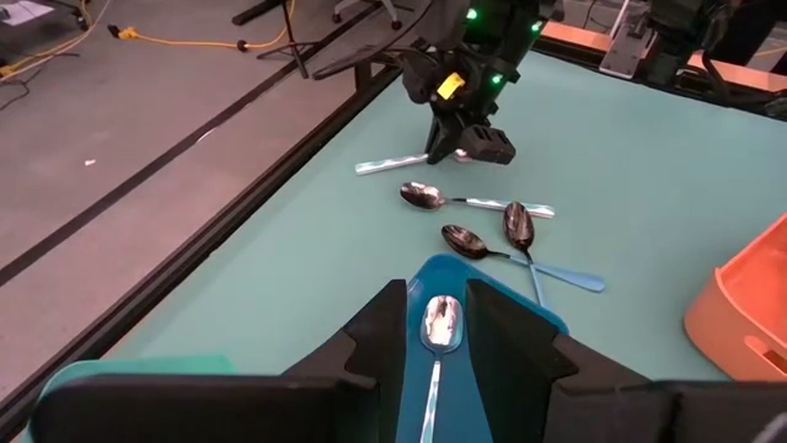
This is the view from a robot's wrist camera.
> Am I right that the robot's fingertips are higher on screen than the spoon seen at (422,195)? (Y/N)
N
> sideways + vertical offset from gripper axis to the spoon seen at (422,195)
right: 18 mm; down: 70 mm
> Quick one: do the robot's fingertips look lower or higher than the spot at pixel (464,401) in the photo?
higher
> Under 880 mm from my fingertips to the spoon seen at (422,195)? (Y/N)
Y
